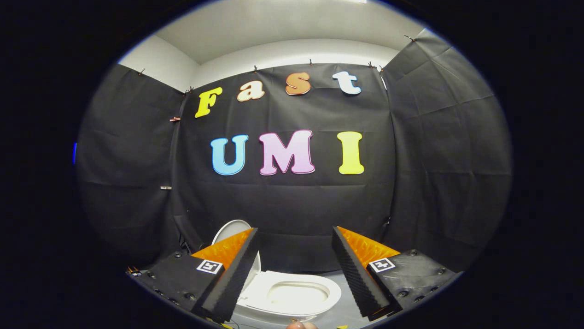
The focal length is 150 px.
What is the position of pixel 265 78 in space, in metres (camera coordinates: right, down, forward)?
(-0.228, -0.814, 1.045)

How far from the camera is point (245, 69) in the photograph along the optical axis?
3.683 ft

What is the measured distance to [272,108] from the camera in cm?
99.5

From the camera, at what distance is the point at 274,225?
2.965 feet

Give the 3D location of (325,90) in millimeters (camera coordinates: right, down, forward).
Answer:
(234, -615, 946)

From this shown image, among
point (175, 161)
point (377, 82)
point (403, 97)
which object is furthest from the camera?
point (175, 161)

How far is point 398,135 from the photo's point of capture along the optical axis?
79.5cm

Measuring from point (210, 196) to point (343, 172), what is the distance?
958 mm

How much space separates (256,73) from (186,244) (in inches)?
74.21

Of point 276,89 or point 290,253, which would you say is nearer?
point 290,253

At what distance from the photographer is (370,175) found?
835 mm

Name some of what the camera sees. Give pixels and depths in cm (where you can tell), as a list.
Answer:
- black cloth wall (293, 214): 88.9 cm
- toilet lid (230, 230)

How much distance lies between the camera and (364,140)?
0.861 metres

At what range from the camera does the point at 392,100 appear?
811 mm

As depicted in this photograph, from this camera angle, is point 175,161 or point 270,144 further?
point 175,161

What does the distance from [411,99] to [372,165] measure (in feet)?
1.977

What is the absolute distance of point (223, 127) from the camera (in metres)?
1.047

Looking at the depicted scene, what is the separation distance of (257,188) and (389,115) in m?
1.073
